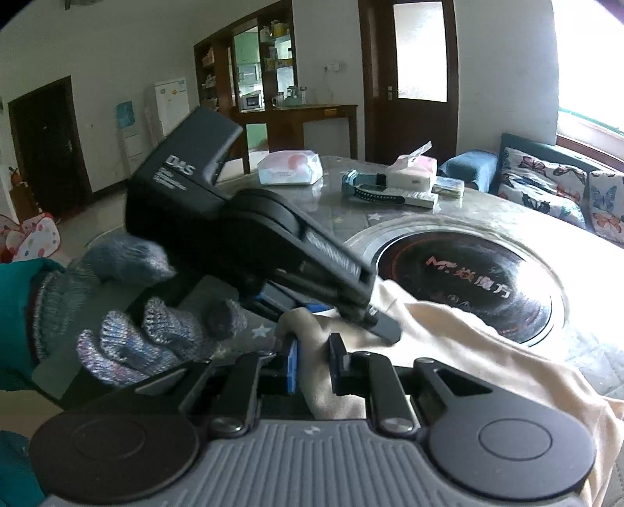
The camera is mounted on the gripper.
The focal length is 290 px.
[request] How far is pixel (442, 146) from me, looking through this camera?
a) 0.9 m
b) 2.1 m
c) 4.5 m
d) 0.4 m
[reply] b
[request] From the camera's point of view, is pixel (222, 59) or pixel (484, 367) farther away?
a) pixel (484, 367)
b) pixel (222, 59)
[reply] b
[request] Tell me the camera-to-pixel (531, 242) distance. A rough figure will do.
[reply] 0.4 m
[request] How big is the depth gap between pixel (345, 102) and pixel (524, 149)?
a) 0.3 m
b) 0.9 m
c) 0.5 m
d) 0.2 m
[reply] b
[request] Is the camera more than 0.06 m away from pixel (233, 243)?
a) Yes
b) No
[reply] a
